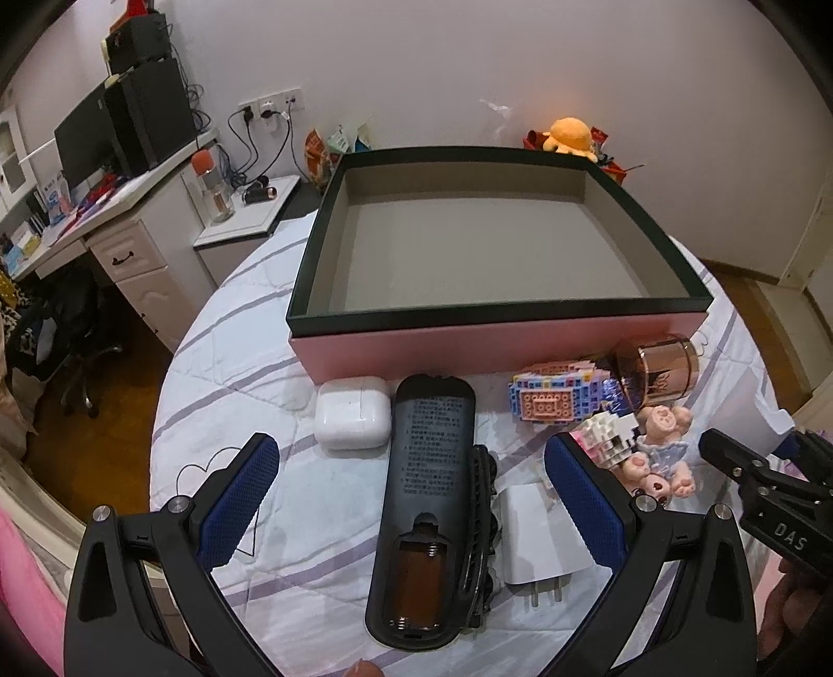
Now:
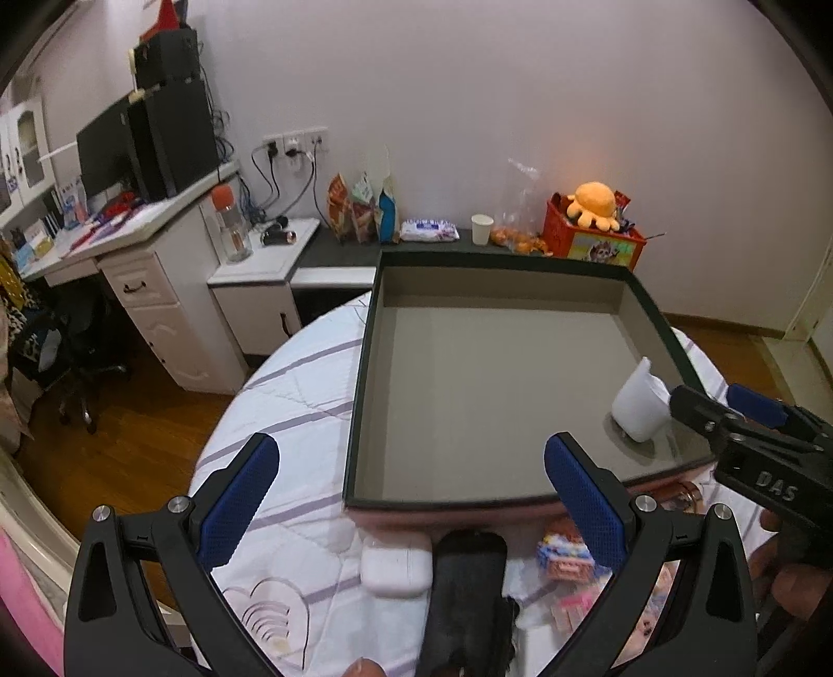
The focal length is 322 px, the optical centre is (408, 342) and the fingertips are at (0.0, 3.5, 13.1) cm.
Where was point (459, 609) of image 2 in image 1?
[424, 462]
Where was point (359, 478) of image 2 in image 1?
[313, 307]
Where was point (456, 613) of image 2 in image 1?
[419, 469]
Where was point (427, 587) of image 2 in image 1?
[385, 435]
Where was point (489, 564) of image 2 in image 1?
[455, 409]
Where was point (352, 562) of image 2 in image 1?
[308, 420]
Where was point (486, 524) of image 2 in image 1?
[450, 367]
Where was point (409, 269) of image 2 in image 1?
[373, 168]
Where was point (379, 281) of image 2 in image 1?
[340, 176]
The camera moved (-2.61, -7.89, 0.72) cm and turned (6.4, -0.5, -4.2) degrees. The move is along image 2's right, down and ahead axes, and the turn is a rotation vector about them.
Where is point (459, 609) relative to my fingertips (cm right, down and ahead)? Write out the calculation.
In image 1: (424, 462)
Lens distortion: too large to triangulate
Estimated depth ~ 13.7 cm
Right of the camera ~ 3.0 cm
Down from the camera ~ 15.5 cm
From the fingertips = (right, down, depth) - fingertips = (3.0, 15.5, 13.7) - (0.0, 3.5, 13.1) = (3.0, 12.0, 0.6) cm
If I closed now, would that point be between the fingertips? no
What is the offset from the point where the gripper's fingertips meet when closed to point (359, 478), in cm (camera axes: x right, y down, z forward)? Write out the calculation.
In image 1: (313, 307)
Lens distortion: too large to triangulate
Estimated depth ~ 18.0 cm
Right of the camera ~ -3.0 cm
Down from the camera ~ 8.2 cm
From the fingertips = (right, down, depth) - fingertips = (-3.0, 8.2, 18.0) - (0.0, 3.5, 13.1) = (-3.0, 4.7, 4.9) cm
If I closed now, would that point be between the fingertips? no
